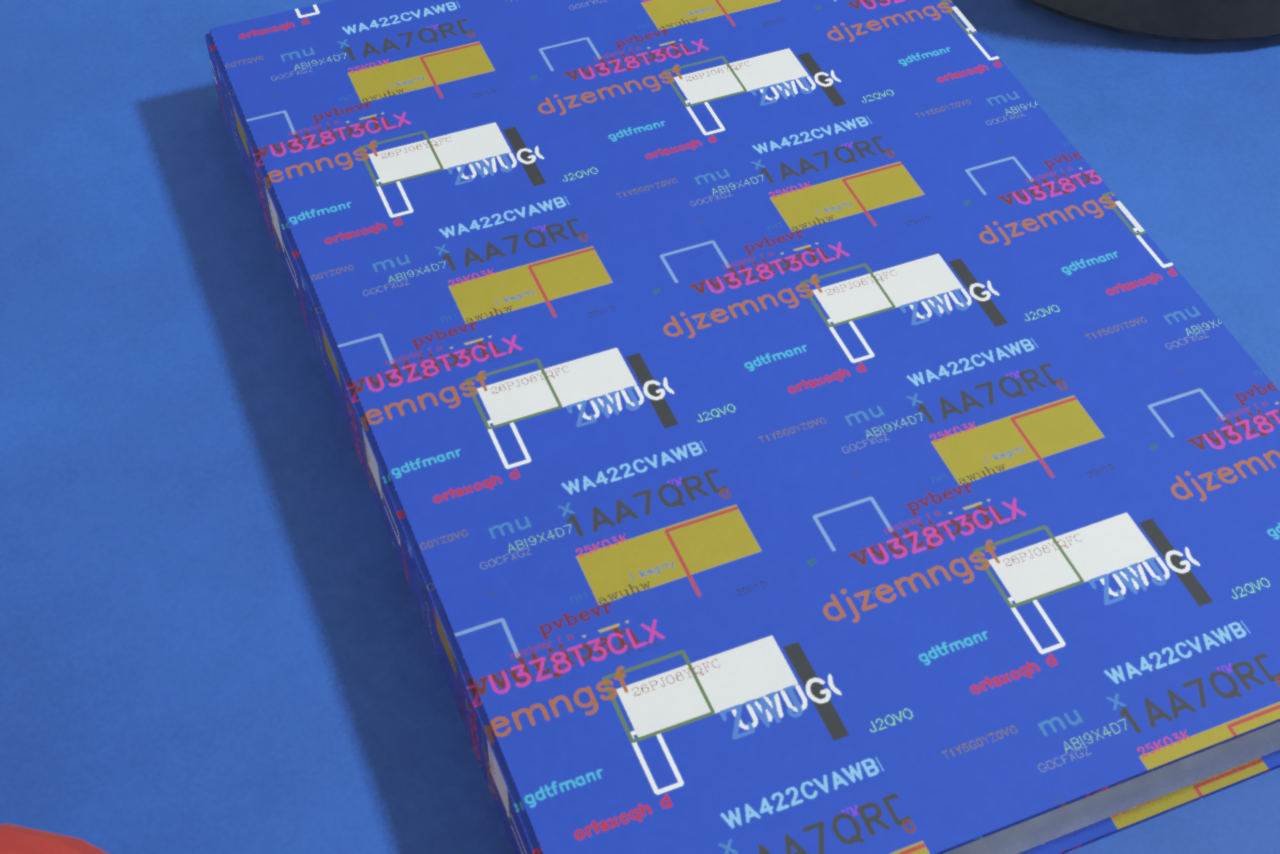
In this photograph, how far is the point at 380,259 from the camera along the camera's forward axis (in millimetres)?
279

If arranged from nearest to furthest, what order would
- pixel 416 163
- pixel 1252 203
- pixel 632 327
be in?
pixel 632 327 → pixel 416 163 → pixel 1252 203

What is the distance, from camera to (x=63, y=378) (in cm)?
28.5

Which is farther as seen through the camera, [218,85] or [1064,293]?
[218,85]

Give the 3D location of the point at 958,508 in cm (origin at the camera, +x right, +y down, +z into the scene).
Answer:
(4.6, 1.2, 24.9)

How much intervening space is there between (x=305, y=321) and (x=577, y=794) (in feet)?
0.36

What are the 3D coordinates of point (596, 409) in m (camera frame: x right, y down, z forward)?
(-0.006, -0.003, 0.260)

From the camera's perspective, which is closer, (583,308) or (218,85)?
(583,308)

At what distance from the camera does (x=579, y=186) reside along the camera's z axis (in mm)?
290

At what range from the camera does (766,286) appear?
27.6 cm

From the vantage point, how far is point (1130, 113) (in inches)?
13.07

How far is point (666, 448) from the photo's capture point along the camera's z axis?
0.26m

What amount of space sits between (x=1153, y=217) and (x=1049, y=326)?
2.17 inches

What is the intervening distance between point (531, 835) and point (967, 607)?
0.221ft

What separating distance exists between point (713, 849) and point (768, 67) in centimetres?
15.1

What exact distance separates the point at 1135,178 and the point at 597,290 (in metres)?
0.11

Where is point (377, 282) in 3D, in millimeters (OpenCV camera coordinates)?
(-41, -23, 275)

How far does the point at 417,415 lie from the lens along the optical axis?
25.8 centimetres

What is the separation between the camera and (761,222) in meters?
0.29

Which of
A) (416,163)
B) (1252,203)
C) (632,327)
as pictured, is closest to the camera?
(632,327)

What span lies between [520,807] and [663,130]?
0.423 feet

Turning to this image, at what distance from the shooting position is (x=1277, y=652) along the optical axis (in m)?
0.23
